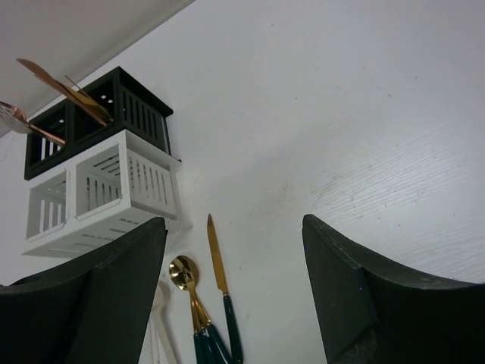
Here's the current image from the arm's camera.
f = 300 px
Robot, is the knife at pixel [236, 349] under 20 centimetres from your finger tips?
=> No
